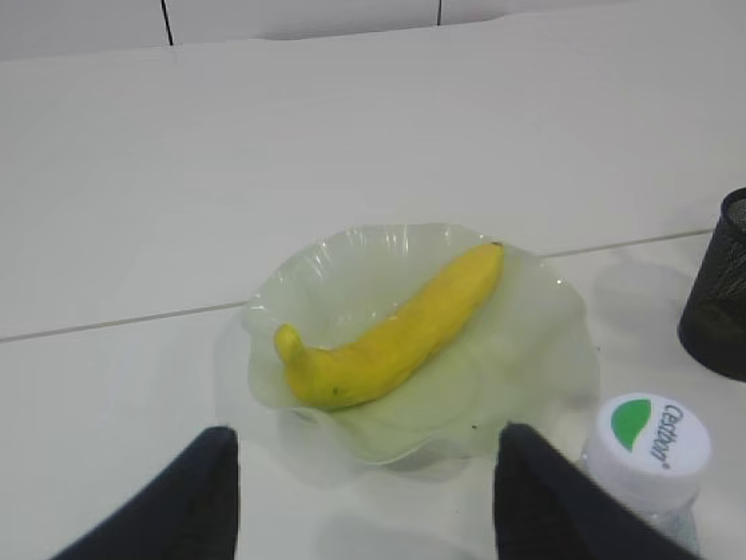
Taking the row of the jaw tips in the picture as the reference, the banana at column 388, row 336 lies above it.
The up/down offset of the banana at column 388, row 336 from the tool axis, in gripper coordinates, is 9.9 cm down.
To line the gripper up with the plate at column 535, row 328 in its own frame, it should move 11.5 cm to the right and 10.0 cm down.
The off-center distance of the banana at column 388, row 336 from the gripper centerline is 1.7 cm to the right.
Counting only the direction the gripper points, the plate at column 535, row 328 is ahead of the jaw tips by 30.5 cm.
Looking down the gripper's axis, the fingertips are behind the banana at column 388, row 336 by 28.8 cm.
